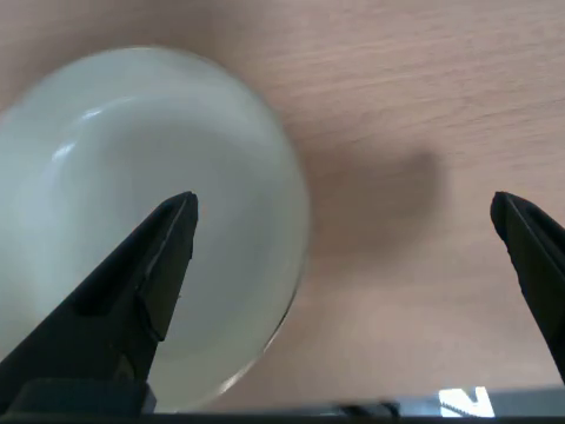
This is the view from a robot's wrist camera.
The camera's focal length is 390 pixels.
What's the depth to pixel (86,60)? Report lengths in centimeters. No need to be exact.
Pixel (86,60) sits about 17 centimeters away.

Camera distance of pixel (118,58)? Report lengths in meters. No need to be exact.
Its depth is about 0.17 meters.

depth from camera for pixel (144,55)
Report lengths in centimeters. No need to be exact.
Close to 17 centimeters.

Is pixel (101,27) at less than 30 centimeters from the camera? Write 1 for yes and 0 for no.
1

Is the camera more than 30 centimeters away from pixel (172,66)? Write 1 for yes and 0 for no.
0

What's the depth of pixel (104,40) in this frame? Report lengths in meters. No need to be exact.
The camera is 0.18 meters from pixel (104,40).

